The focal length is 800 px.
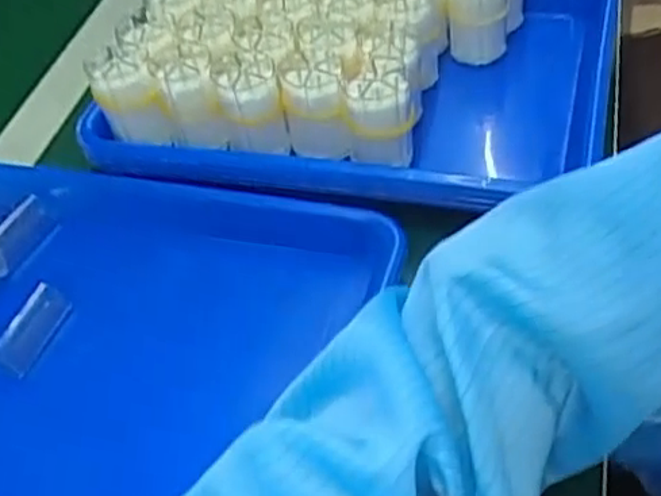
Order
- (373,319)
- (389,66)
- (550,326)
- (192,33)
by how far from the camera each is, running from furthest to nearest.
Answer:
(192,33), (389,66), (373,319), (550,326)

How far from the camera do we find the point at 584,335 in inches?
9.75

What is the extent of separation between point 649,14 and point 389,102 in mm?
682

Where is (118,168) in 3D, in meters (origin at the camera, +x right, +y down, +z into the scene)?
(-0.134, -0.049, 0.523)

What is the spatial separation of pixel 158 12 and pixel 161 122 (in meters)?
0.086

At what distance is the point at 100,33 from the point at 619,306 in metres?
0.407

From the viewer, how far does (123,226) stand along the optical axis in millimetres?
505

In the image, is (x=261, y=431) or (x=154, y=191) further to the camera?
(x=154, y=191)

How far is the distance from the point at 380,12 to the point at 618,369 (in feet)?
1.088

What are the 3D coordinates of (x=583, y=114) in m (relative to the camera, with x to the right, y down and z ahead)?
(0.186, -0.098, 0.588)

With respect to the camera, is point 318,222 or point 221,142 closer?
point 318,222

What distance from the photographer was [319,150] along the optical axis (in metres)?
0.517

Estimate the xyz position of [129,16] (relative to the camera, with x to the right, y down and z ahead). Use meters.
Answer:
(-0.132, -0.152, 0.557)

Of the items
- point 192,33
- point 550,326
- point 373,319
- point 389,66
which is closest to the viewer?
point 550,326

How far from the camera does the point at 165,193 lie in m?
0.507

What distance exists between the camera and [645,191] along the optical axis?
25.5 centimetres

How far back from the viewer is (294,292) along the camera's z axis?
0.484m

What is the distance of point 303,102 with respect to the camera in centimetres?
48.7

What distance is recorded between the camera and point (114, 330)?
46.9 centimetres

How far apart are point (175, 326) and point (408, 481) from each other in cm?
26.2

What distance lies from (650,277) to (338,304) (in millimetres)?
250

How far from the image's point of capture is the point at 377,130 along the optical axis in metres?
0.481
